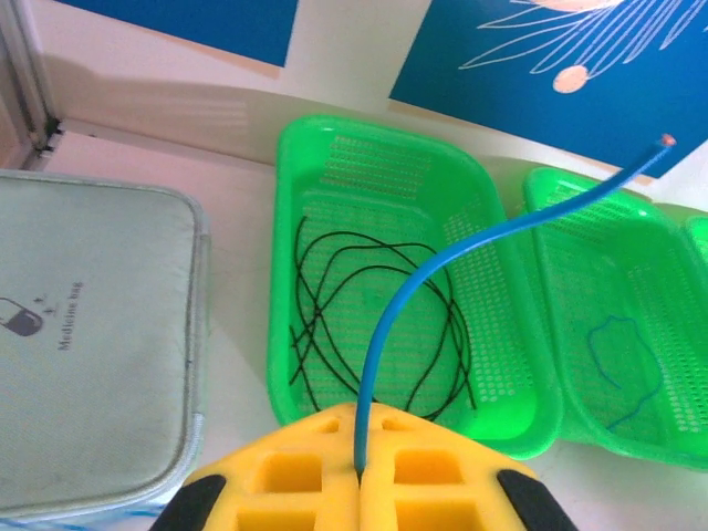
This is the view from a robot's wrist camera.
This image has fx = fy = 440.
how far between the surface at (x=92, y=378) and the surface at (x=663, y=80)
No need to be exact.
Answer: 634 mm
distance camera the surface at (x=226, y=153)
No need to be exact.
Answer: 574 mm
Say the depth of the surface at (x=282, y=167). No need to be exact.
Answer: 439 mm
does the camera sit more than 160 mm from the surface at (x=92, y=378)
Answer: yes
